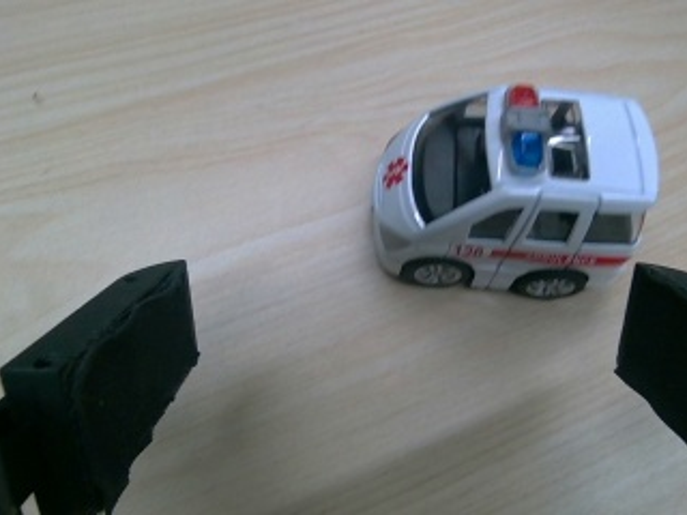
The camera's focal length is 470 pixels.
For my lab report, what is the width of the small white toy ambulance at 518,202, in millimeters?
59 millimeters.
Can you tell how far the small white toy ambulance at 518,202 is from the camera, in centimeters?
9.2 centimeters.
